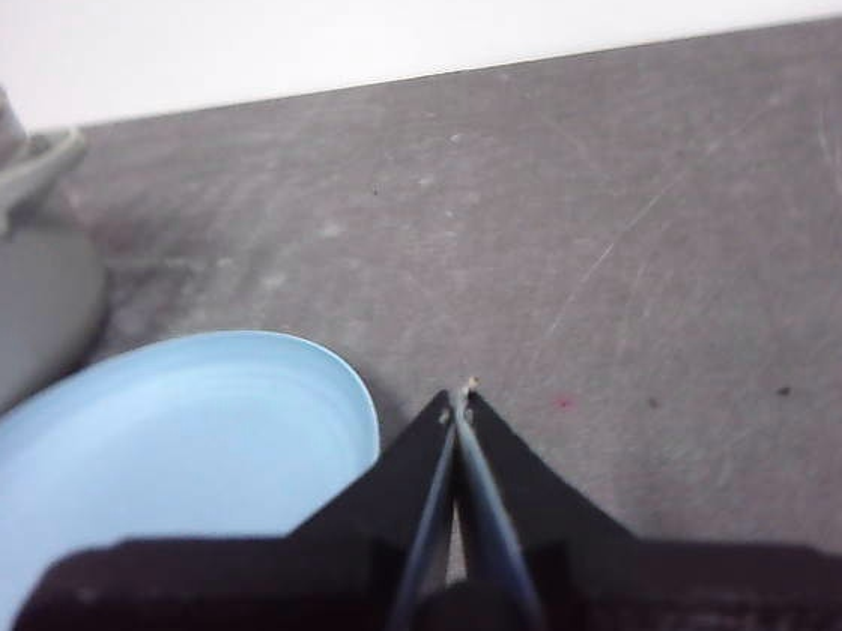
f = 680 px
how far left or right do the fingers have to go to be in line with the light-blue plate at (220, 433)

Left 0.109 meters

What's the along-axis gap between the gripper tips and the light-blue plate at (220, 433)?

About 0.153 meters

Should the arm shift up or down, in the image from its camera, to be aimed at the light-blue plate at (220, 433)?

Down

